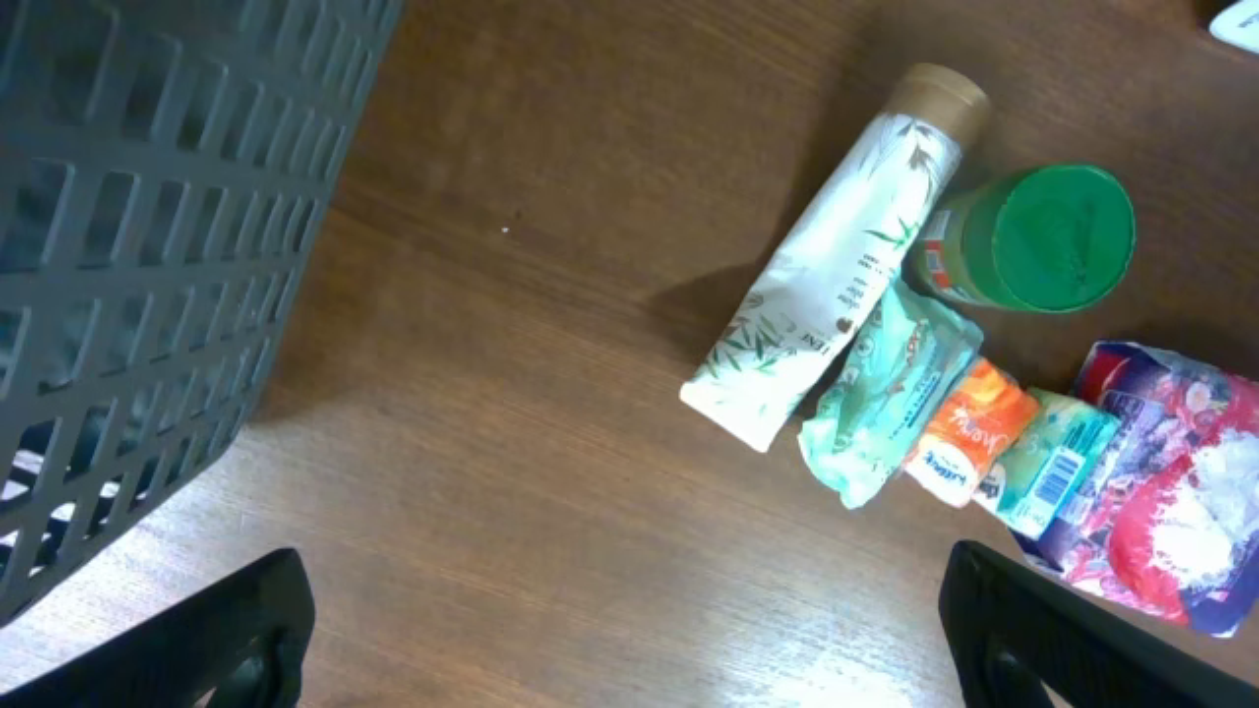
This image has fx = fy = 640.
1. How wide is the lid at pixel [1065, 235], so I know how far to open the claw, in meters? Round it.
Probably around 0.06 meters.
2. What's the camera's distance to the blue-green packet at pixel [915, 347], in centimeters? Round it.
It's roughly 33 centimeters from the lens.
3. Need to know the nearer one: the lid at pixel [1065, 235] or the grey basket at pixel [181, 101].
The grey basket is closest.
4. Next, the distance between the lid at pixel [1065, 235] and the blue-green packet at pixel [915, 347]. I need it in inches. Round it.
About 3 inches apart.
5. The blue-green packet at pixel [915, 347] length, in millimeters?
around 116 millimeters
